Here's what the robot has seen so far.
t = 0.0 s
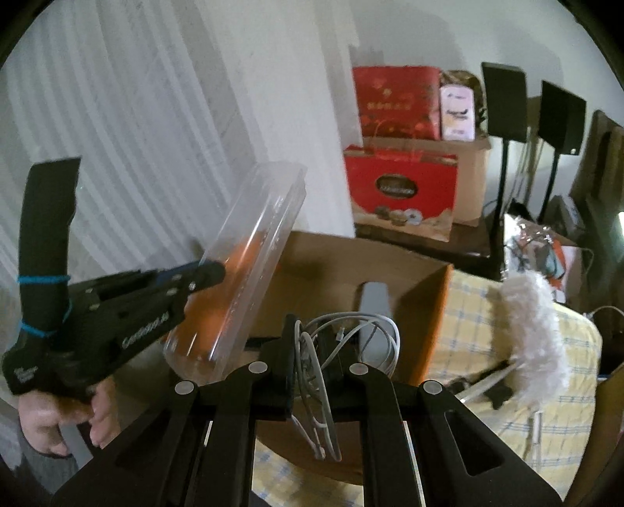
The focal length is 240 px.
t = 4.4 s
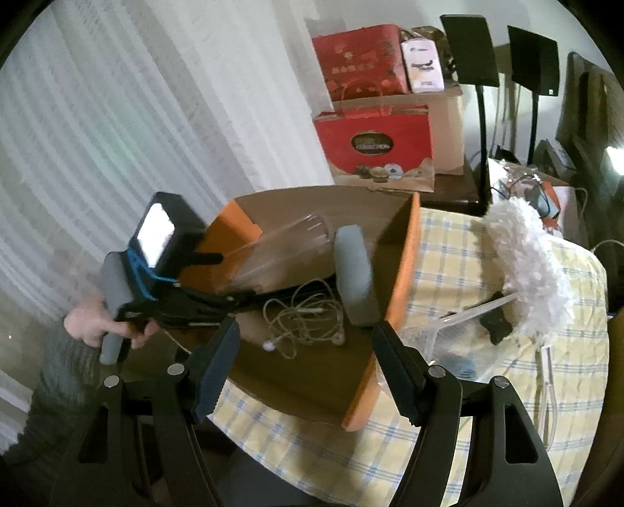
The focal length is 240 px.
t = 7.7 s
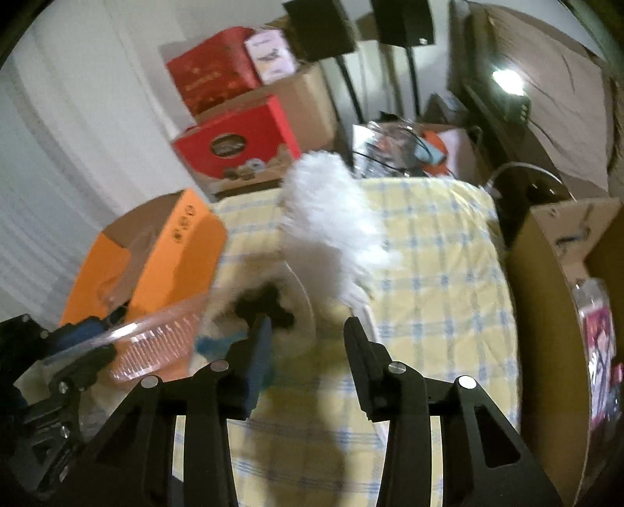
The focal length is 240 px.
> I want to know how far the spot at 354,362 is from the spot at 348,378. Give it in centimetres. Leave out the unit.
11.9
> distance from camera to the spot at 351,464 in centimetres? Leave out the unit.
14.2
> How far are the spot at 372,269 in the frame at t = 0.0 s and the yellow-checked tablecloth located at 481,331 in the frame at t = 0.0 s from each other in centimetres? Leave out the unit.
17.8
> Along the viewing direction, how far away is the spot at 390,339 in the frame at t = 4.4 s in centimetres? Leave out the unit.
9.1
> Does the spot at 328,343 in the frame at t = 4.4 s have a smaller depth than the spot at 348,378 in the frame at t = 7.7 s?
No
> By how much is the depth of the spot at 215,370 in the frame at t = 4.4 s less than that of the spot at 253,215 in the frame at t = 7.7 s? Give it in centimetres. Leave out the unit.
24.7
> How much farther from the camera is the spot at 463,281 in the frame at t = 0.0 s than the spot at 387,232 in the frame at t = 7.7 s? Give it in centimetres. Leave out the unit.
5.4
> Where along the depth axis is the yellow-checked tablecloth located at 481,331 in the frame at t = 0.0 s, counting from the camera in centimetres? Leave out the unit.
24.7
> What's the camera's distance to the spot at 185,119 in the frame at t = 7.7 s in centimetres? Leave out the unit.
55.0
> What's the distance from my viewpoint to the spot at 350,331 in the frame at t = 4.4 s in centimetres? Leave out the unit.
25.3
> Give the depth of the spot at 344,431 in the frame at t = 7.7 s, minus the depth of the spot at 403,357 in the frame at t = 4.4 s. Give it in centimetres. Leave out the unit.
8.1
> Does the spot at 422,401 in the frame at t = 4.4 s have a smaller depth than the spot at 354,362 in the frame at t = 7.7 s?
Yes
